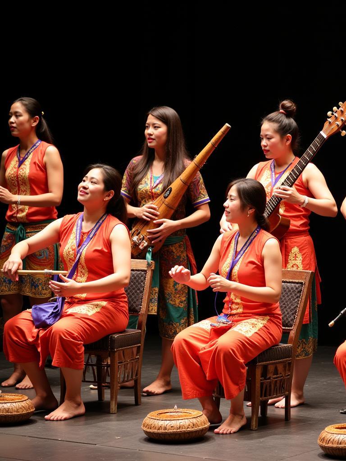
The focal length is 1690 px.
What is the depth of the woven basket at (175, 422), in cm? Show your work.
Edges: (141, 424), (209, 424)
Real size ≈ 29.3 cm
Size in the image = 209 - 141 = 68 px
Depth = focal length × real size / size in the image = 1690 × 29.3 / 68 = 728.2 cm
